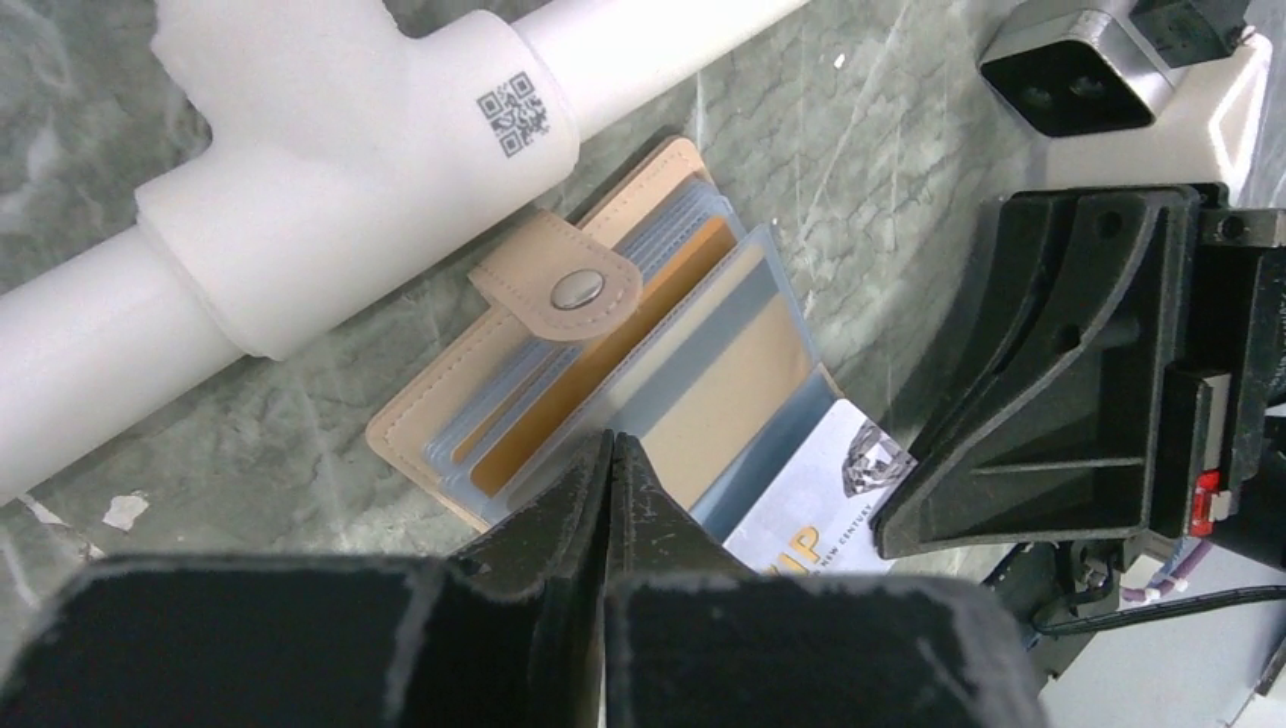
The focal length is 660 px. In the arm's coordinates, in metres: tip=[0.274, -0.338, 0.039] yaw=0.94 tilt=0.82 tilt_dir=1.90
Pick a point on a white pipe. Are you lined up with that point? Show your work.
White pipe: pixel (363, 166)
Where the gripper would land, going straight down: (567, 415)
Gap right in the image: about -0.050 m
Gap up in the image: about 0.059 m
Image right, in the arm's axes = (cos(yaw), sin(yaw)) = (cos(0.94), sin(0.94)) = (0.590, 0.808)
Image up, in the arm's axes = (-sin(yaw), cos(yaw)) = (-0.808, 0.590)
Move = gap right * image right + gap up * image up = -0.050 * (0.590, 0.808) + 0.059 * (-0.808, 0.590) = (-0.077, -0.006) m
New position = tip + move = (0.274, -0.338) + (-0.077, -0.006) = (0.197, -0.344) m
Distance to move = sqrt((-0.077)^2 + (-0.006)^2) = 0.077 m
Lined up (within 0.02 m)? 0.077 >= 0.02, so no
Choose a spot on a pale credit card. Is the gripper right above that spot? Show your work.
Pale credit card: pixel (801, 534)
Where the gripper would land, going straight down: (567, 415)
Gap right in the image: about 0.072 m
Gap up in the image: about -0.046 m
Image right, in the arm's axes = (cos(yaw), sin(yaw)) = (cos(0.94), sin(0.94)) = (0.590, 0.808)
Image up, in the arm's axes = (-sin(yaw), cos(yaw)) = (-0.808, 0.590)
Move = gap right * image right + gap up * image up = 0.072 * (0.590, 0.808) + (-0.046) * (-0.808, 0.590) = (0.080, 0.031) m
New position = tip + move = (0.274, -0.338) + (0.080, 0.031) = (0.354, -0.307) m
Distance to move = sqrt(0.080^2 + 0.031^2) = 0.086 m
Lined up (within 0.02 m)? 0.086 >= 0.02, so no
